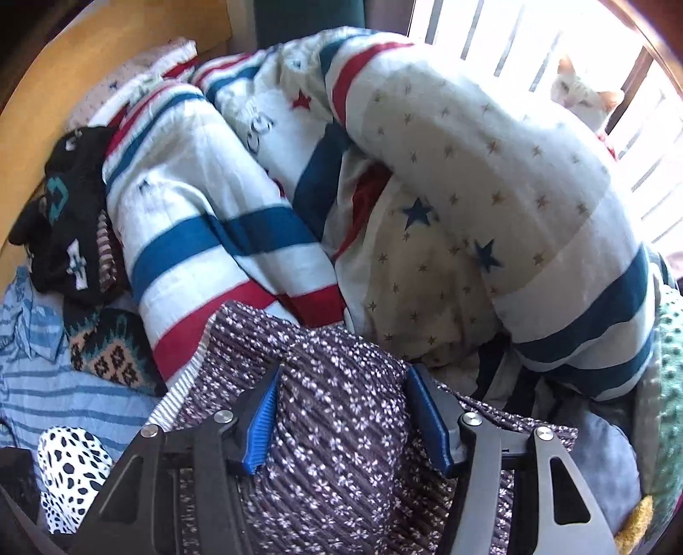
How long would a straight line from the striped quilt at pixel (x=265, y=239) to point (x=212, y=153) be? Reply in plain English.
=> The actual distance between the striped quilt at pixel (x=265, y=239) and point (x=212, y=153) is close to 110 mm.
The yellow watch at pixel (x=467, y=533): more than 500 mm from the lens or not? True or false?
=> This image doesn't seem to have a yellow watch in it.
